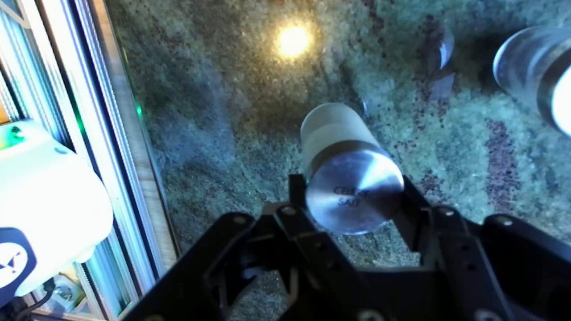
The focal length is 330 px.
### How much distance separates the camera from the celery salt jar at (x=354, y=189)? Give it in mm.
145

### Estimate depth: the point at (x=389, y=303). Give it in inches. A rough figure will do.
3

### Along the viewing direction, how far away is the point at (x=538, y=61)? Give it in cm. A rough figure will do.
15

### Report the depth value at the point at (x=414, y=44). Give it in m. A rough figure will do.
0.22

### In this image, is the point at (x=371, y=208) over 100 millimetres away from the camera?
Yep.

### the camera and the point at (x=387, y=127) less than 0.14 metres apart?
Nope.

